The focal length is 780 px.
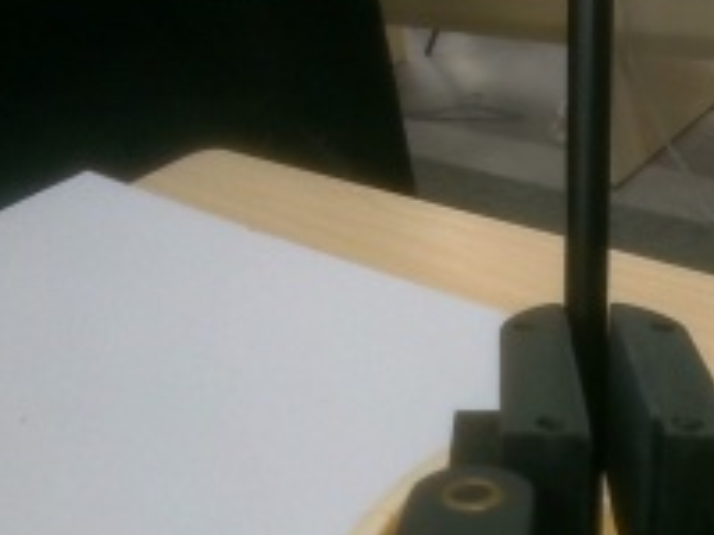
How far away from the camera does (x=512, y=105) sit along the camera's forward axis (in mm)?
2352

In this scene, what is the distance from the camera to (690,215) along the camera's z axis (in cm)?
164.0

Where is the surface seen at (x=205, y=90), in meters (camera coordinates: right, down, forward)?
(-0.206, -0.250, 1.187)

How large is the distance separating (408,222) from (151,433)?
21.5 cm

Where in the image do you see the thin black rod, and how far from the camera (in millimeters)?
(583, 158), 89 millimeters

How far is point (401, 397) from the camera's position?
33.0 cm

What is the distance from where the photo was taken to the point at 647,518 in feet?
0.232

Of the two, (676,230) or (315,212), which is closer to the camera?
(315,212)

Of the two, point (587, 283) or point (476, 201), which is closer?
point (587, 283)

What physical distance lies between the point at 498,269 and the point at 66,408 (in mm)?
224

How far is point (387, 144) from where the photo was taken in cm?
145.9

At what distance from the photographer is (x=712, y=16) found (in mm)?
1450

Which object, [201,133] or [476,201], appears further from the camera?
[476,201]

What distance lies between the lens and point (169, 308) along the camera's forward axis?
0.437 metres

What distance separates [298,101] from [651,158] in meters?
0.978

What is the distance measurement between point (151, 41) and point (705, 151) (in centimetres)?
135.7

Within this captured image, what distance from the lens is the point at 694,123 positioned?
6.459ft

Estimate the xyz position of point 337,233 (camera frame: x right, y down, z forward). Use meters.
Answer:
(-0.010, -0.021, 0.507)
